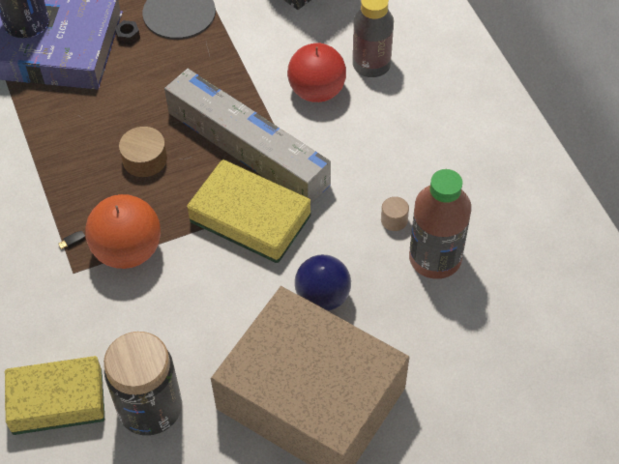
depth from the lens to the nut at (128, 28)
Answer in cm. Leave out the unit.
137

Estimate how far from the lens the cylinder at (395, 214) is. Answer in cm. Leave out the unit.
119

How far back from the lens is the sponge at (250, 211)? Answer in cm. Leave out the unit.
119

